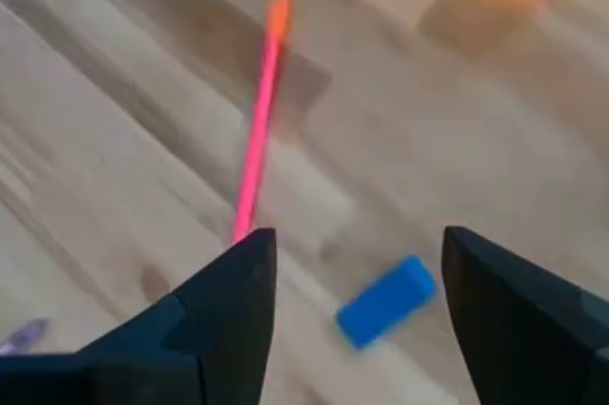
- Taking min over x of the image's centre point and the blue eraser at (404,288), which would be picked, the centre or the object?
- the centre
- To reach the blue eraser from the image centre, should the gripper move away from or towards the image's left edge?
- away from
